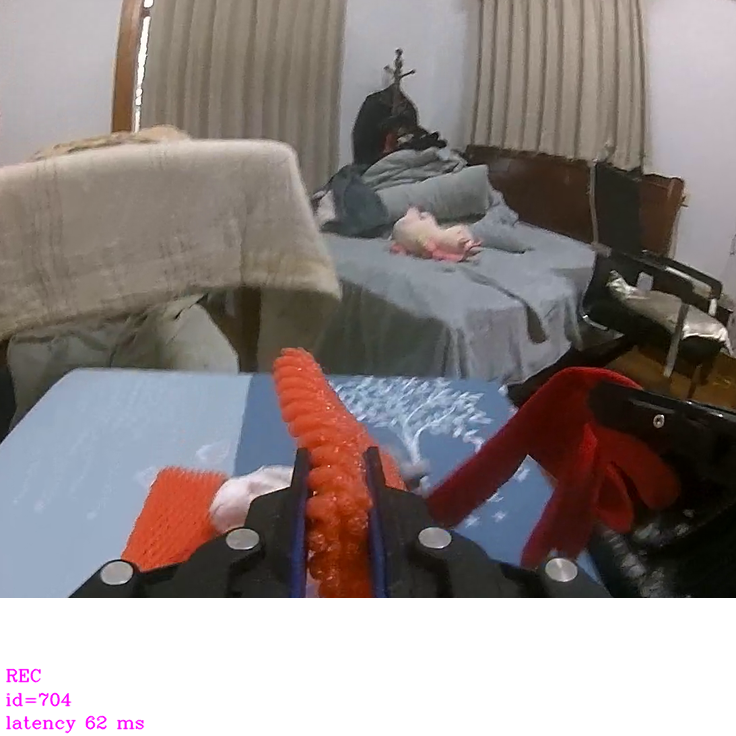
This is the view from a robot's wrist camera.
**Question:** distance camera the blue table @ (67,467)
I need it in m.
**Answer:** 0.29 m.

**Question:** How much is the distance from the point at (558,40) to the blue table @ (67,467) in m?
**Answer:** 3.33 m.

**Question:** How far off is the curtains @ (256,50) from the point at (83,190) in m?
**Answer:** 2.39 m.

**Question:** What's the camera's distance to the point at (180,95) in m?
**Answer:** 2.16 m.

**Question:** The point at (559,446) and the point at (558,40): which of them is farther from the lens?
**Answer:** The point at (558,40).

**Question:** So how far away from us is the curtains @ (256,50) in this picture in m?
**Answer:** 2.35 m.

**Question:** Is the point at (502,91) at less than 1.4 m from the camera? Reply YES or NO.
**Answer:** NO.

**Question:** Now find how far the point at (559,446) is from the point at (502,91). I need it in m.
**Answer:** 3.26 m.

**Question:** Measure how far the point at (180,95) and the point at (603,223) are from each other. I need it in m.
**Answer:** 2.37 m.

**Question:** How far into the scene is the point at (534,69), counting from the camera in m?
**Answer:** 2.52 m.

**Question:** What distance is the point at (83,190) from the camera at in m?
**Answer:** 0.52 m.

